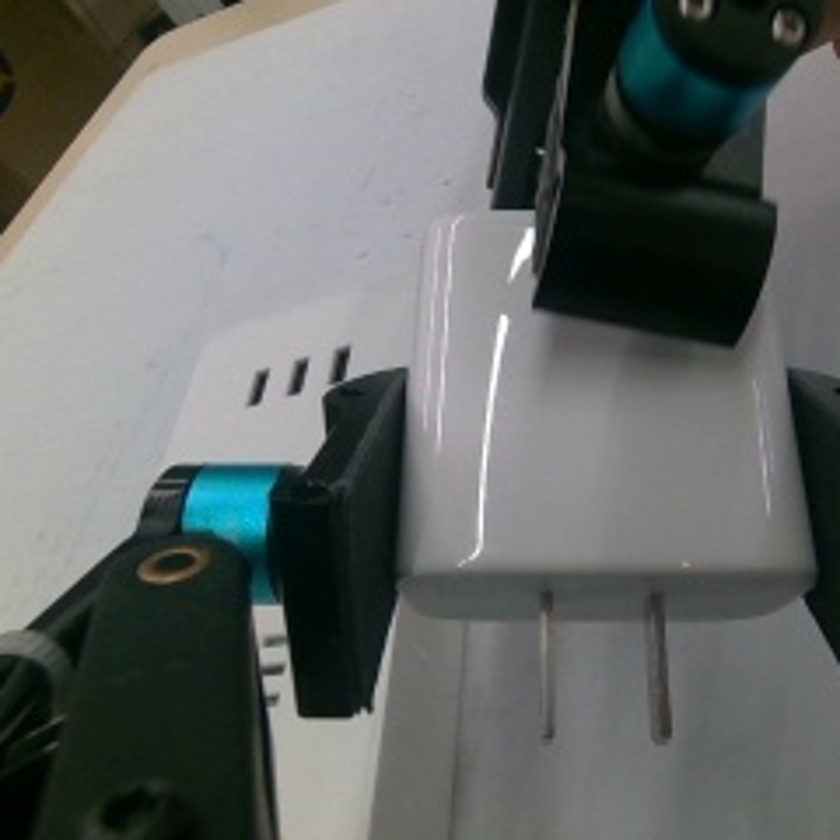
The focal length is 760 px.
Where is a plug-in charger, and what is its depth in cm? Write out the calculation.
Pixel: (603, 481)
Edges: (407, 416), (789, 416)
Size in the image = 789 - 407 = 382 px
Physical size: about 4.3 cm
Depth = focal length * physical size / size in the image = 760 * 4.3 / 382 = 8.6 cm
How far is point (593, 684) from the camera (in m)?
0.163
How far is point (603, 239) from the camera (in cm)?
9.8
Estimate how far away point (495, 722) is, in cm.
16.7
